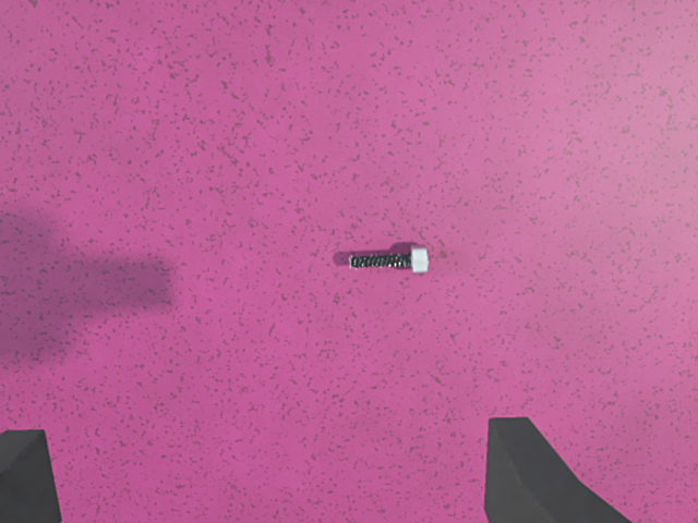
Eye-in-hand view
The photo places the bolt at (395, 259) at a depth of 8 inches.
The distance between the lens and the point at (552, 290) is 9 inches.
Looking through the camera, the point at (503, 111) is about 8 inches away.
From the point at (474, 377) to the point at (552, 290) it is 2 inches.
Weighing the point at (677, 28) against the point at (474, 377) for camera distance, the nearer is the point at (677, 28).
